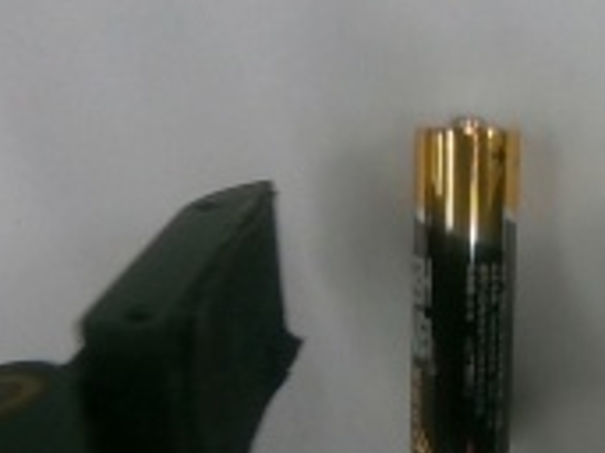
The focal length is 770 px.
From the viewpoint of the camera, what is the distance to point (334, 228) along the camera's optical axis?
4.59 inches

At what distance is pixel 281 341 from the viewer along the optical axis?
0.112 metres

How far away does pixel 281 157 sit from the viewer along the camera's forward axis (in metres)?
0.118

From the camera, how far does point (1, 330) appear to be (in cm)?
13.2

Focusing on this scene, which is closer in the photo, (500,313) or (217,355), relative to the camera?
(217,355)

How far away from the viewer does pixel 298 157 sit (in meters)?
0.117

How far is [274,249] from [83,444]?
0.038 metres

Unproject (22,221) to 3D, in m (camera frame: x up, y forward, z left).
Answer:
(0.001, 0.130, 0.042)

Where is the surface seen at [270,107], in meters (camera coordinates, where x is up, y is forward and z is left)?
(0.017, 0.117, 0.004)

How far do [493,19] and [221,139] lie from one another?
44 millimetres

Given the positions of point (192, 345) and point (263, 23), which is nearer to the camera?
point (192, 345)

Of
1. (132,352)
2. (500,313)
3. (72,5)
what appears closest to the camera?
(132,352)

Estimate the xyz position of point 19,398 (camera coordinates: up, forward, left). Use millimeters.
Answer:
(-15, 73, 24)

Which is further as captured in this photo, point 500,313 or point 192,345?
point 500,313

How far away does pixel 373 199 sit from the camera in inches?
4.52

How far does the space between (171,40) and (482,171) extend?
0.052 metres

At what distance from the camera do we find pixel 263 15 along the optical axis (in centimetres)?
11.6

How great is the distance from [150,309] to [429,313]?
0.041 metres

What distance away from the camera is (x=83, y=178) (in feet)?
0.414

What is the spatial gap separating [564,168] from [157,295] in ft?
0.201

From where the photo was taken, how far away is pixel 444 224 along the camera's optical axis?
0.099 meters

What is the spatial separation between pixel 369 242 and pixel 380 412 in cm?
2.6

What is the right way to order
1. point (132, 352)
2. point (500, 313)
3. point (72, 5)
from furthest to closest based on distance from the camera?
point (72, 5) → point (500, 313) → point (132, 352)
